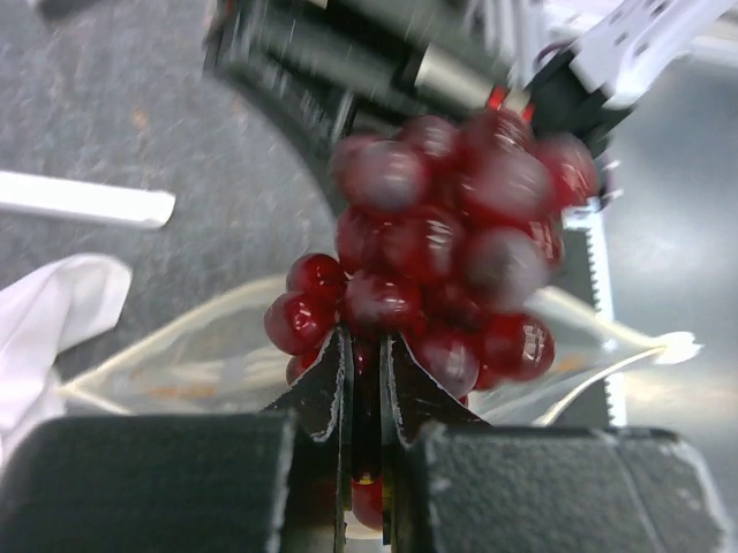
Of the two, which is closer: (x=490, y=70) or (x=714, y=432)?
(x=490, y=70)

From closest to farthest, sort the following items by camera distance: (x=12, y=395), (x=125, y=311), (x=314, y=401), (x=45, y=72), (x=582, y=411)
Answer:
(x=314, y=401)
(x=12, y=395)
(x=125, y=311)
(x=582, y=411)
(x=45, y=72)

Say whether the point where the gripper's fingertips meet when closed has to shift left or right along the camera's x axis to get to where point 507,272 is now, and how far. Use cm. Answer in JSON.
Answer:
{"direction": "right", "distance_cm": 3.6}

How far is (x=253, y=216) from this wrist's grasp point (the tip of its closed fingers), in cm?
33.6

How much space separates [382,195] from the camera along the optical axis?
0.398 ft

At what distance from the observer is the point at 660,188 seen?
555 mm

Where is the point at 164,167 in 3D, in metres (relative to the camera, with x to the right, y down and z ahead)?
(-0.215, -0.112, 0.456)

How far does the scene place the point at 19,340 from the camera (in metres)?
0.330

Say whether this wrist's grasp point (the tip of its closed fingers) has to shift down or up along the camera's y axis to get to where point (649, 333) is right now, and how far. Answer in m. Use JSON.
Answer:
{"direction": "down", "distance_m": 0.041}

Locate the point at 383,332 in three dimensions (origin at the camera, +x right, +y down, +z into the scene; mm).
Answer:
(2, 15, 125)

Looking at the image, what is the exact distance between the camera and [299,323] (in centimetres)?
13.3

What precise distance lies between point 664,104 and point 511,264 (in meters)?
0.655

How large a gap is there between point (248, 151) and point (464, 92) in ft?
1.244

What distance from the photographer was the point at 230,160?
47.1 centimetres

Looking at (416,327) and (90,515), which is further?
(416,327)

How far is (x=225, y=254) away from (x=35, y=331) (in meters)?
0.161

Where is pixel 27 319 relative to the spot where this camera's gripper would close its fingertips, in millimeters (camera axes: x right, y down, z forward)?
(-261, 13, 187)

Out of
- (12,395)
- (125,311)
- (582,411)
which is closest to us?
(12,395)

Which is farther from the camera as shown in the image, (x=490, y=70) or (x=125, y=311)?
(x=125, y=311)

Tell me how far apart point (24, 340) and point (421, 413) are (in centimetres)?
37.1

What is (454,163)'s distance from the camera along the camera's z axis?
0.130 m

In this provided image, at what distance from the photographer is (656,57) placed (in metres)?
0.346

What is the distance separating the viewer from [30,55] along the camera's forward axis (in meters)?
0.479

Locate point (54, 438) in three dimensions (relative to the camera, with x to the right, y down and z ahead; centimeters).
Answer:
(-2.4, 1.2, 3.3)

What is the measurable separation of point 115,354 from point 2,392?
0.279 ft

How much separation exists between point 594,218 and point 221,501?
0.563 m

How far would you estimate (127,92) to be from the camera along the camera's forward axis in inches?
18.96
